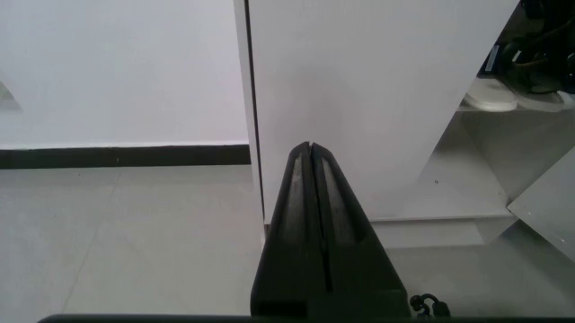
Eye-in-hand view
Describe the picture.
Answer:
A black gripper points toward a white cabinet with an open compartment on the right, standing on a pale floor by a white wall with a black baseboard.
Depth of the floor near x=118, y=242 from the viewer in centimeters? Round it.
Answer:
roughly 69 centimetres
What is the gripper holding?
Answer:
Nothing; its jaws look closed and empty.
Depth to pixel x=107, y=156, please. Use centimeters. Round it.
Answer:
roughly 78 centimetres
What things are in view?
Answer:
A black gripper, a pale floor, a white wall with a black baseboard, a white cabinet with an open compartment, some round white and dark items on its shelf, and a small dark object on the floor.
